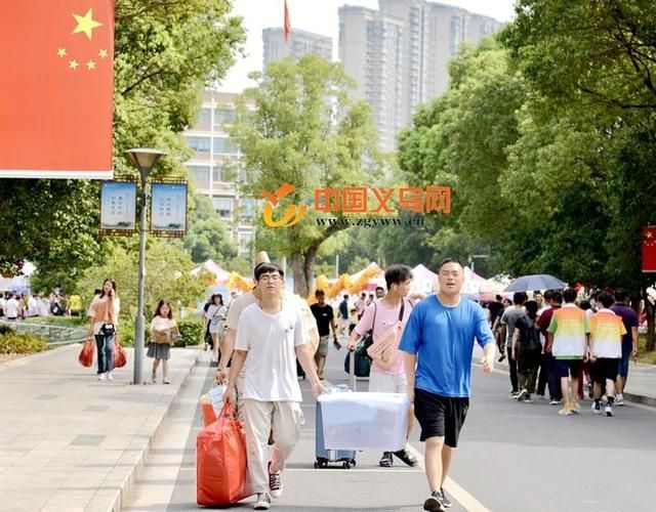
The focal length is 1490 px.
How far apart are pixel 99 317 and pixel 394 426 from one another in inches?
583

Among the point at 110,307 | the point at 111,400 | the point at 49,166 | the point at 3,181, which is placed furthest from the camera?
the point at 3,181

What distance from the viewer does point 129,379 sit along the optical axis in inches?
1040

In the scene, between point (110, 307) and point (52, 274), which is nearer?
point (110, 307)

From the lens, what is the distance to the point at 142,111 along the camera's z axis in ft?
115

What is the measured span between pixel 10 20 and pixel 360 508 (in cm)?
507

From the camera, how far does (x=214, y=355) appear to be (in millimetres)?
35500

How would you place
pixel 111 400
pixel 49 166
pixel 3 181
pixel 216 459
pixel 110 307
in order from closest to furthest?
pixel 49 166 → pixel 216 459 → pixel 111 400 → pixel 110 307 → pixel 3 181

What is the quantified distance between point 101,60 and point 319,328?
66.0 feet

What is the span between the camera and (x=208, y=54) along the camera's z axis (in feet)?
134

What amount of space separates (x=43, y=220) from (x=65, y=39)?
26092 mm

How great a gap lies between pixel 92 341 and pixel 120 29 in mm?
9800

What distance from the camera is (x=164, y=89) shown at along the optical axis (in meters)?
39.3

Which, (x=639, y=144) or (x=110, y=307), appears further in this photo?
(x=639, y=144)

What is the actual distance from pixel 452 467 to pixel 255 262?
279 cm

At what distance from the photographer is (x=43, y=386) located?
2358 cm

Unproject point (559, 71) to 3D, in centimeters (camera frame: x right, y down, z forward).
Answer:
(494, -395, 3180)

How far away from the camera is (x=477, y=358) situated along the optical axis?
137 ft

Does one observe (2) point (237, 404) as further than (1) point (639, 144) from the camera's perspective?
No

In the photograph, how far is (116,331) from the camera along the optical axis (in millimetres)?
25719

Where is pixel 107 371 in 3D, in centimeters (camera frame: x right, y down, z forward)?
(-380, 199, 2562)

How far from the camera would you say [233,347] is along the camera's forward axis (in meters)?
12.1

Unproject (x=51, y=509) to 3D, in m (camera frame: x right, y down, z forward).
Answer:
(-1.85, 1.70, 9.95)
